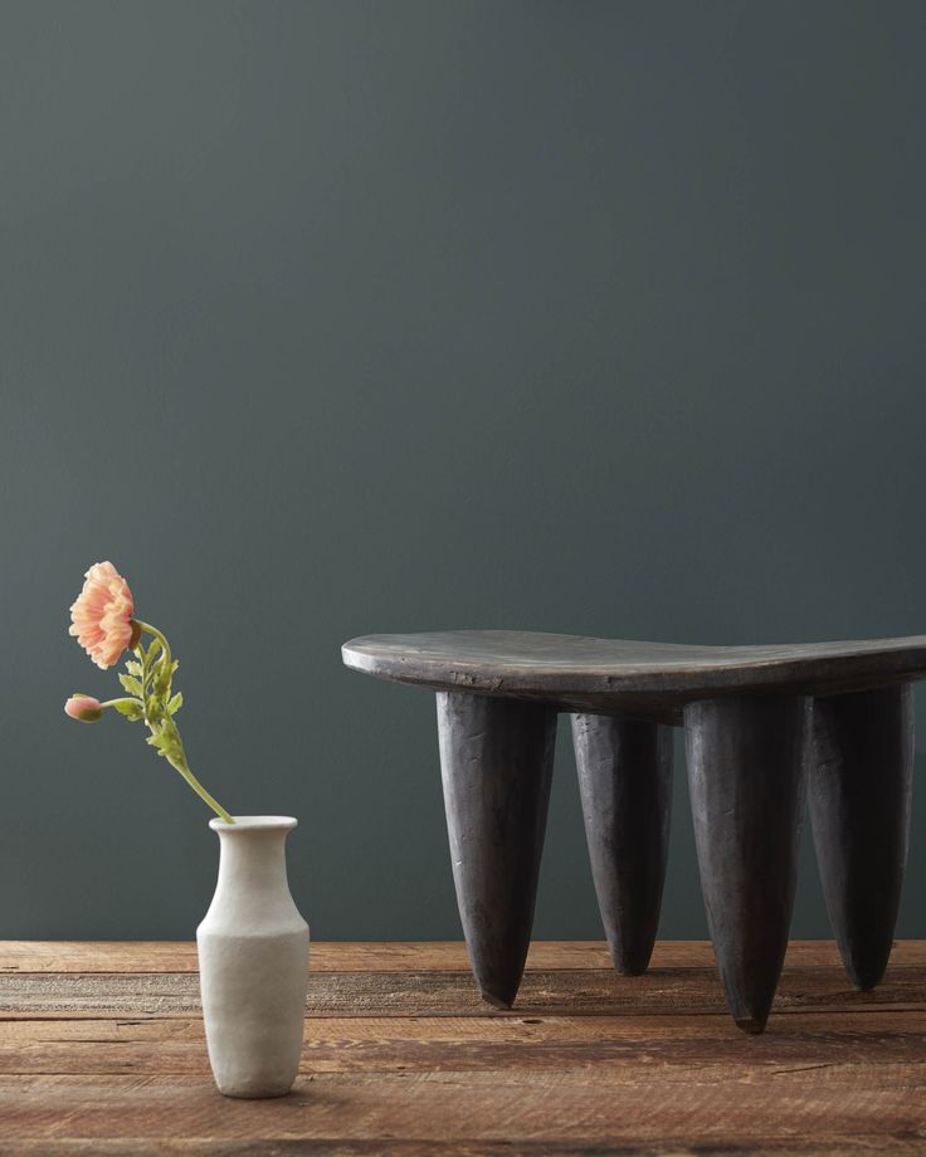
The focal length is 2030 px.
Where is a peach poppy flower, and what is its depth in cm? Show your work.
Position in the image: (103, 615)
Opposite edges: (103, 562), (103, 669)
Span in the image = 669 - 562 = 107 px
Real span ≈ 8.8 cm
Distance = focal length × real span / span in the image = 2030 × 8.8 / 107 = 167.0 cm
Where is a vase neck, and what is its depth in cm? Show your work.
Position in the image: (253, 860)
Opposite edges: (219, 859), (284, 862)
Span in the image = √((284 - 219)² + (862 - 859)²) = 65 px
Real span ≈ 5.4 cm
Distance = focal length × real span / span in the image = 2030 × 5.4 / 65 = 168.6 cm
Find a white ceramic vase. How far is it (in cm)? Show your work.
Position in the image: (254, 961)
Opposite edges: (252, 815), (254, 1094)
Span in the image = √((254 - 252)² + (1094 - 815)²) = 279 px
Real span ≈ 23.0 cm
Distance = focal length × real span / span in the image = 2030 × 23.0 / 279 = 167.3 cm
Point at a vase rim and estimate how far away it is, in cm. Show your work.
Position in the image: (256, 823)
Opposite edges: (209, 825), (298, 821)
Span in the image = √((298 - 209)² + (825 - 821)²) = 89 px
Real span ≈ 7.4 cm
Distance = focal length × real span / span in the image = 2030 × 7.4 / 89 = 168.8 cm
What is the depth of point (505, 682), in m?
1.865
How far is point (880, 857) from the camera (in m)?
2.025
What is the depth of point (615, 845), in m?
2.122
